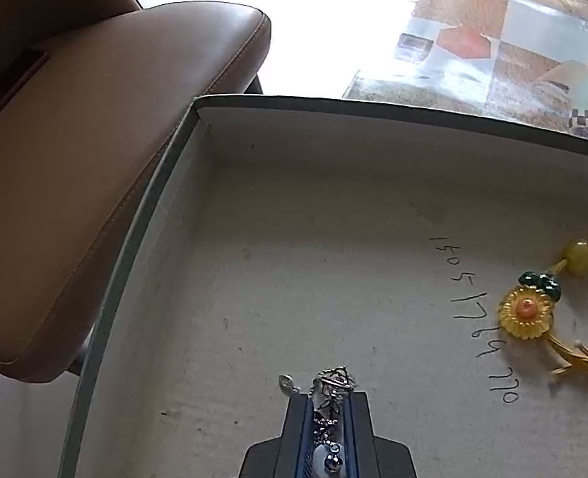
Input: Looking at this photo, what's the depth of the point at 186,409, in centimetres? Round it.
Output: 14 centimetres
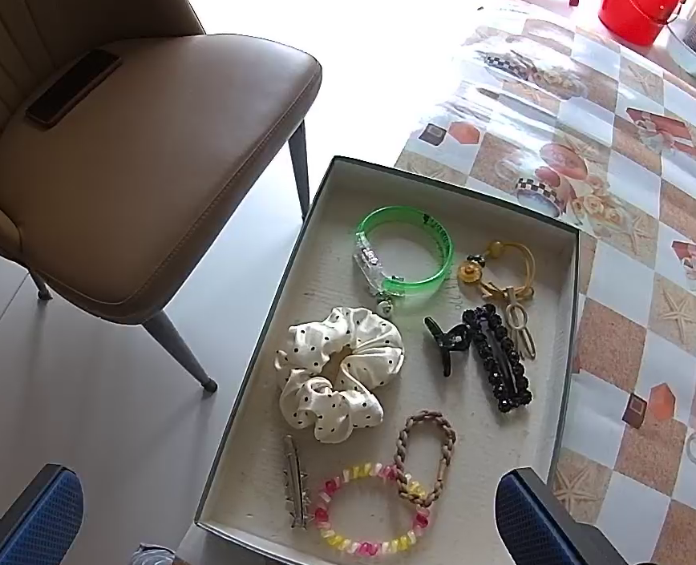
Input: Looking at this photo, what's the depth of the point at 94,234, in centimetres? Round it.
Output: 53 centimetres
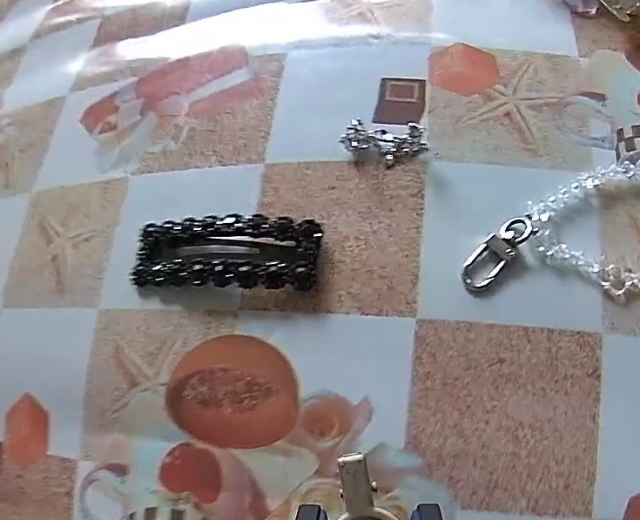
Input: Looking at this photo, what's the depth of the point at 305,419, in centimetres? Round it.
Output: 18 centimetres
